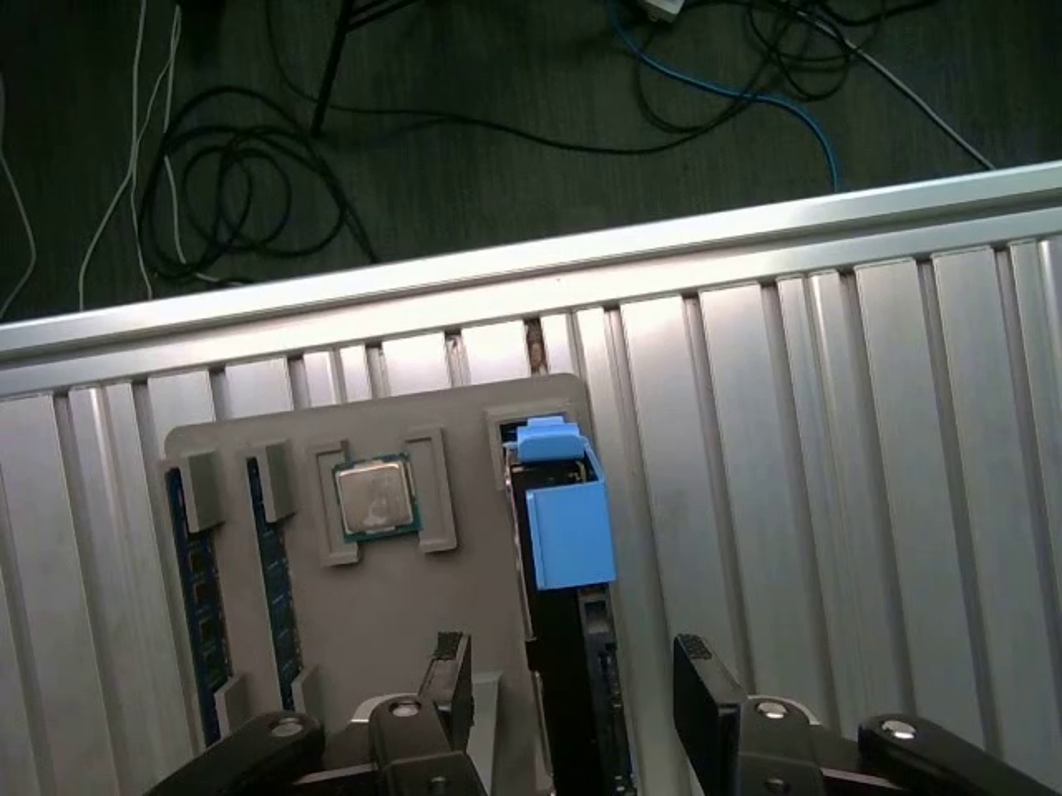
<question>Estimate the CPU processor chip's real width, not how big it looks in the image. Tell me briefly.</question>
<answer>The CPU processor chip: about 3.4 cm.</answer>
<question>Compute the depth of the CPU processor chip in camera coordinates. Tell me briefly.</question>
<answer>The camera is 30.6 cm from the CPU processor chip.</answer>
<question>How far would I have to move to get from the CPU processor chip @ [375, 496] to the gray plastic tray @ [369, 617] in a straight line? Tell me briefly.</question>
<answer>Somewhere around 6.3 cm.</answer>
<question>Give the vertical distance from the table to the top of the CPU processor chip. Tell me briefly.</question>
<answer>Its top is 2.1 cm up.</answer>
